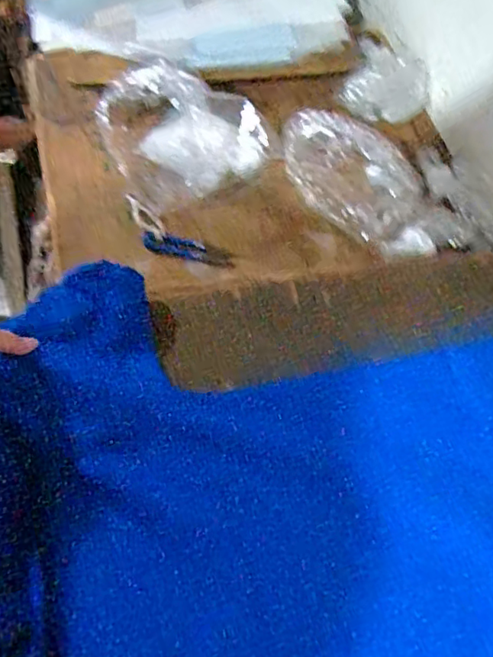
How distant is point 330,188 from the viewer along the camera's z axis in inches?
32.99

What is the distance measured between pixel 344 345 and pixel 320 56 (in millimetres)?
504

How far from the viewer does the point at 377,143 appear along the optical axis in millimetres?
795

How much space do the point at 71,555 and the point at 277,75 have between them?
29.02 inches

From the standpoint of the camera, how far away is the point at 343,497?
2.146 feet

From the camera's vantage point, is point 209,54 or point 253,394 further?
point 209,54

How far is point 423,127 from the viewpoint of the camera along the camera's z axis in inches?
37.51

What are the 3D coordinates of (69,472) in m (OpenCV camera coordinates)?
(-0.178, 0.142, 0.597)

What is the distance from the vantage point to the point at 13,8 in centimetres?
119.7

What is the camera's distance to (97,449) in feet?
1.979

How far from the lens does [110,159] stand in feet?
2.655

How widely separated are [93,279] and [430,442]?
1.343 ft

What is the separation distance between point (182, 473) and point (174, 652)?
167mm

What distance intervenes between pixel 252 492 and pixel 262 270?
0.271 metres

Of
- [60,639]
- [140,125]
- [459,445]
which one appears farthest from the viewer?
[140,125]

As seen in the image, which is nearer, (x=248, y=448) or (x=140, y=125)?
(x=248, y=448)

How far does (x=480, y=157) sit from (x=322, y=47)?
1.032 feet

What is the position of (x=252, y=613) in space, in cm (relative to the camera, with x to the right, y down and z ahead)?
(0.5, 28.4, 62.8)

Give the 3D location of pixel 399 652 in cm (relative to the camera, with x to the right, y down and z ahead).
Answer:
(14.6, 31.1, 61.5)

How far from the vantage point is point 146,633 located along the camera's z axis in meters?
0.609

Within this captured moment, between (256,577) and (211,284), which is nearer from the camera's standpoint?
(256,577)

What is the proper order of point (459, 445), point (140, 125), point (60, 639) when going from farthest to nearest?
point (140, 125), point (459, 445), point (60, 639)

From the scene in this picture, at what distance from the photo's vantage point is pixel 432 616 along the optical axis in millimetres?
627
